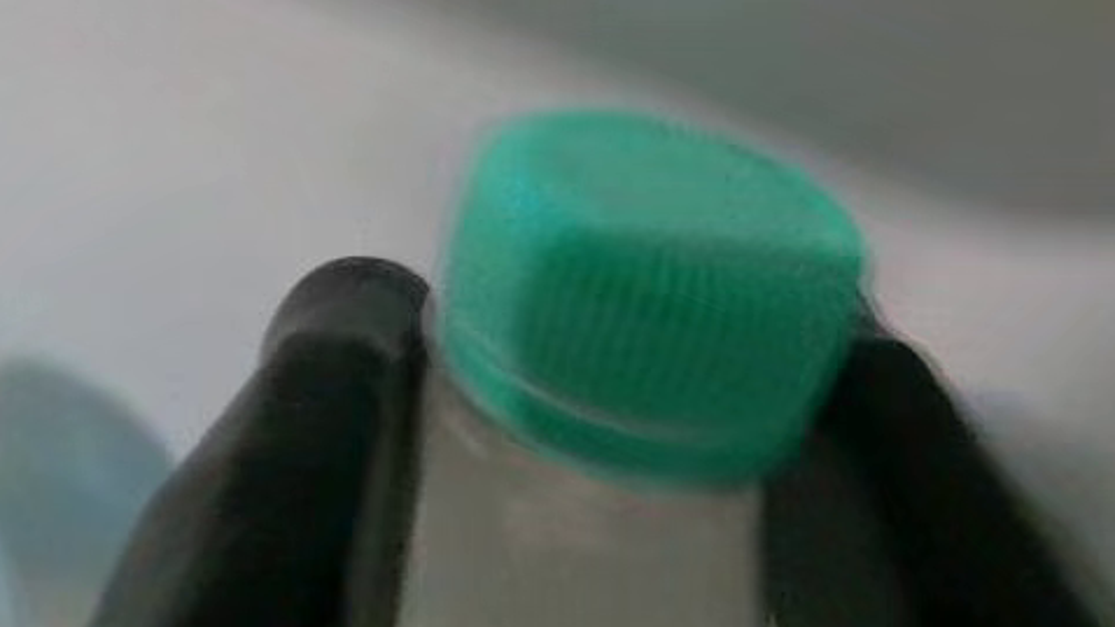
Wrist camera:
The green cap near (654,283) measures 31 mm across.
